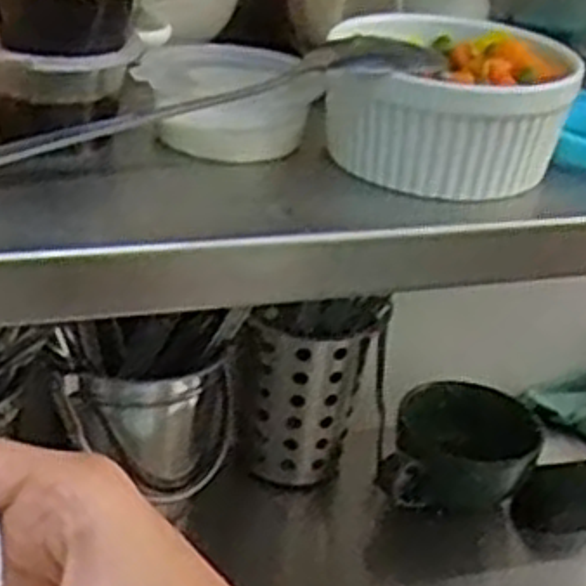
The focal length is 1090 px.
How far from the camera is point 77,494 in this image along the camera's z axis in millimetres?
217

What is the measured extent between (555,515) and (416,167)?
0.46 metres

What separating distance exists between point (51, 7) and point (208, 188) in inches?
3.44

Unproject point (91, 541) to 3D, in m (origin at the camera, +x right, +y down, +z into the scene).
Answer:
(-0.040, 0.050, 0.214)

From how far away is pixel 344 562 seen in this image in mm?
801

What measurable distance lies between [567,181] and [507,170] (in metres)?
0.05

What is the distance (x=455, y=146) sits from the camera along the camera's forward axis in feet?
1.33

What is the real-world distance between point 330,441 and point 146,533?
555mm

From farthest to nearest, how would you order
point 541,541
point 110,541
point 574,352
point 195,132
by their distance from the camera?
1. point 574,352
2. point 541,541
3. point 195,132
4. point 110,541

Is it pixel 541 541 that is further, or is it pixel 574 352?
pixel 574 352

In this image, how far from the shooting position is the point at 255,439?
0.76 meters

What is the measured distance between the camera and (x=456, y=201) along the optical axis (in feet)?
1.38

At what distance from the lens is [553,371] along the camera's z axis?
3.269ft

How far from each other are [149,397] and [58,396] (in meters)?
0.06

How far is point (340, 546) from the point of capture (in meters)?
0.80

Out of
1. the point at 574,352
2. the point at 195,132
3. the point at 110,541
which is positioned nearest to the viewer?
the point at 110,541

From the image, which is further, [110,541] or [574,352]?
[574,352]

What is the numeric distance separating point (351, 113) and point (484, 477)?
0.42 m

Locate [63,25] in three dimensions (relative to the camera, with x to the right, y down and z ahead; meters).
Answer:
(-0.084, -0.098, 0.400)

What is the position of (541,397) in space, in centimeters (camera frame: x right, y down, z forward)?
(20.2, 8.6, 90.4)

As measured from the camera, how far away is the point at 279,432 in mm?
759

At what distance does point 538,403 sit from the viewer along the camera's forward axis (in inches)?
35.77
